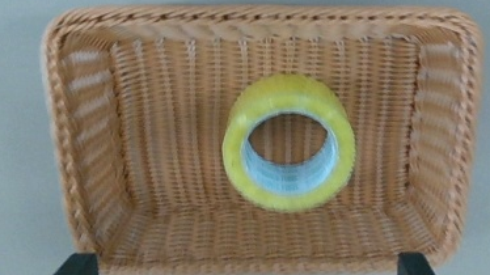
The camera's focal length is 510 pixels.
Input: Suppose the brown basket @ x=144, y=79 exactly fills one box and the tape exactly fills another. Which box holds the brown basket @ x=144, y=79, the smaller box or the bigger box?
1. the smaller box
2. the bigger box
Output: 2.
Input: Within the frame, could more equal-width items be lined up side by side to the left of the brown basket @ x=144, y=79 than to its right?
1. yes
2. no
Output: 2.
